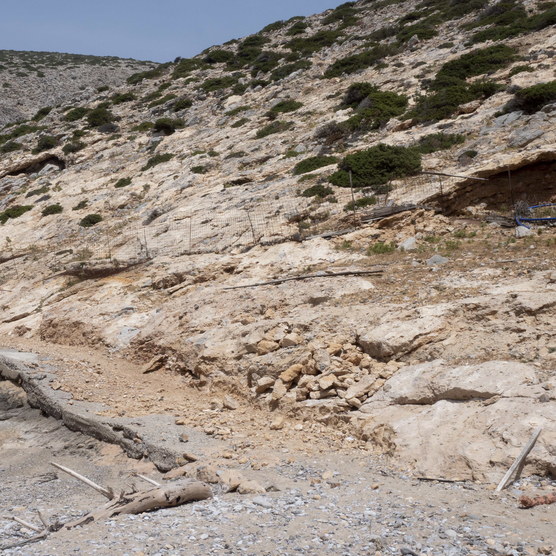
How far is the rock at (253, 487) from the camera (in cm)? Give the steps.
Edges: (237, 489), (265, 488)
Actual size ≈ 22.3 cm
Apparent size = √((265 - 237)² + (489 - 488)²) = 28 px
Focal length ≈ 860 px
Depth = focal length × actual size / apparent size = 860 × 22.3 / 28 = 684.9 cm
